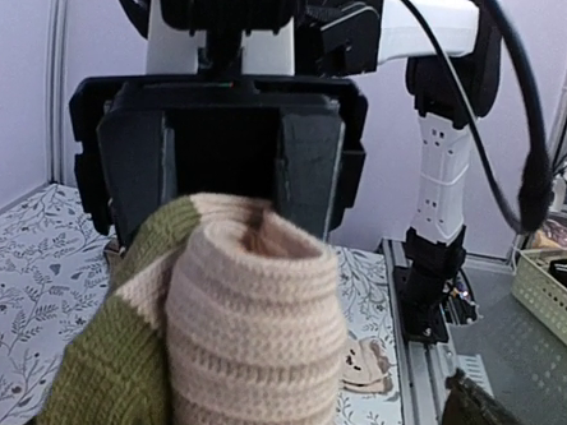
the spot at (400, 329) depth (metres)	0.605
distant one of the spot at (411, 391), the spot at (369, 276)	spot at (369, 276)
nearest pick (the spot at (566, 148), the spot at (276, 384))	spot at (276, 384)
depth to the spot at (565, 27) (metres)	0.643
